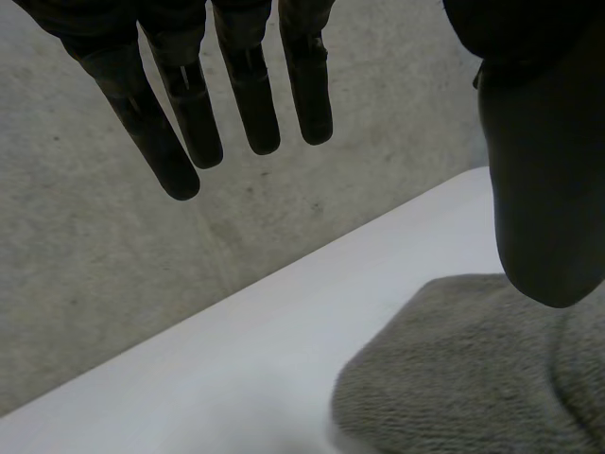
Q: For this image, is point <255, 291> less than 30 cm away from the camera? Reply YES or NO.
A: NO
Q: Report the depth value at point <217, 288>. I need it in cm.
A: 62 cm
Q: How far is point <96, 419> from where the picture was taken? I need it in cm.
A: 40 cm
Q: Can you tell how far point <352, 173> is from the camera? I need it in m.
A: 0.74 m
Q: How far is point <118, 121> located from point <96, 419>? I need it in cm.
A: 39 cm
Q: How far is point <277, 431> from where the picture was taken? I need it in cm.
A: 29 cm
